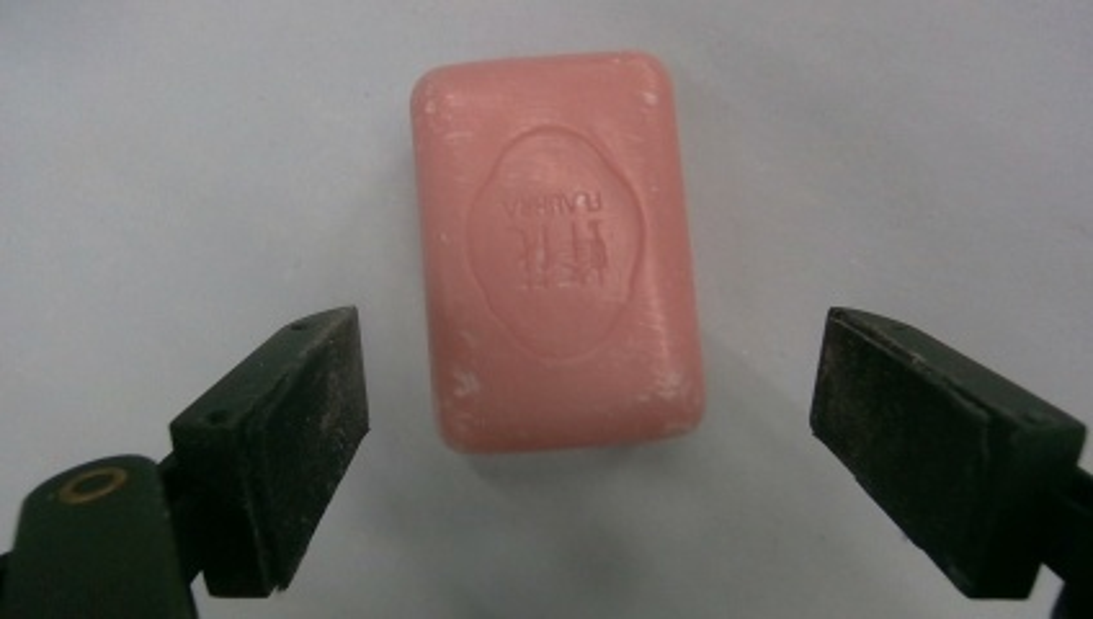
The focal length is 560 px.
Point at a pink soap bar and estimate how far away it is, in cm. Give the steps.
Position in the image: (560, 284)
Endpoints: (542, 57), (572, 445)
Size in the image = sqrt((572 - 542)**2 + (445 - 57)**2) = 389 px
Real size ~ 7.4 cm
Distance = focal length * real size / size in the image = 560 * 7.4 / 389 = 10.7 cm
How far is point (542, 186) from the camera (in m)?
0.10
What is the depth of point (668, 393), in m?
0.10
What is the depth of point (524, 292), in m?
0.10
